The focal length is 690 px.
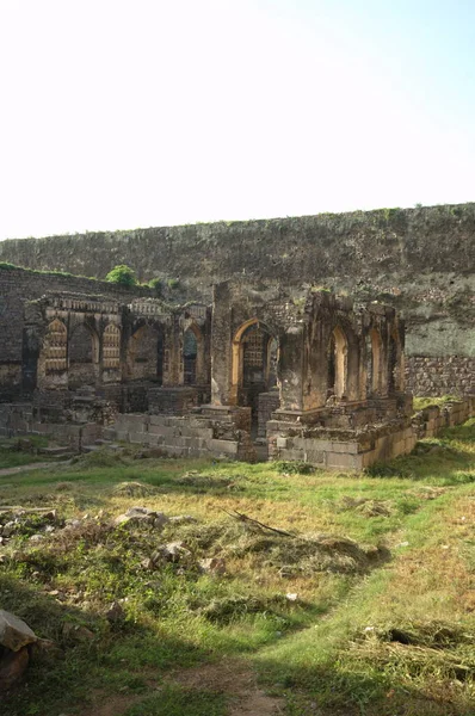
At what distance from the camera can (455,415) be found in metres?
20.2

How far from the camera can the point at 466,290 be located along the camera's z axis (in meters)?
24.1

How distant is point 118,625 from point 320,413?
1017 cm

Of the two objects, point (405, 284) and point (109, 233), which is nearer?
point (405, 284)

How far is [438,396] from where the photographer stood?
947 inches

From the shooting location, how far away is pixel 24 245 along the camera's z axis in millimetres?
33344

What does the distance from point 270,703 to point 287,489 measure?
6589mm

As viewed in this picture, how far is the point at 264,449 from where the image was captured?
1540cm

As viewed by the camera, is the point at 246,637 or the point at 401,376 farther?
the point at 401,376

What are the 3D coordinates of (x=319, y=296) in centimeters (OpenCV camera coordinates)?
(182, -137, 1538)

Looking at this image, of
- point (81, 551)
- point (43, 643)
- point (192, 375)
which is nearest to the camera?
point (43, 643)

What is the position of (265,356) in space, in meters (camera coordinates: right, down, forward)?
(0.83, -0.05, 20.47)

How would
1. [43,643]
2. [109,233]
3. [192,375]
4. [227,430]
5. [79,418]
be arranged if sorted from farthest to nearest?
[109,233] → [192,375] → [79,418] → [227,430] → [43,643]

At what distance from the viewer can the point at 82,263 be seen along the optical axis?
106ft

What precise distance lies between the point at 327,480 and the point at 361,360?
643 cm

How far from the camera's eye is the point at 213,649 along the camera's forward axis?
5246mm

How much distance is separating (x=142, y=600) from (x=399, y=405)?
48.0 ft

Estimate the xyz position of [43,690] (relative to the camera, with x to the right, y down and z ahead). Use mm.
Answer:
(-1301, 2230, 4629)

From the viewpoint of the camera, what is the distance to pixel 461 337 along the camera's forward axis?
24.0 metres

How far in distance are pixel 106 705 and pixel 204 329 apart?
1667 cm

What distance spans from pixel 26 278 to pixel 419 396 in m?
14.3

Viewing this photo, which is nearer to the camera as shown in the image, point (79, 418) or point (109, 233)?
point (79, 418)

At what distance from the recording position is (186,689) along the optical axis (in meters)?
4.62
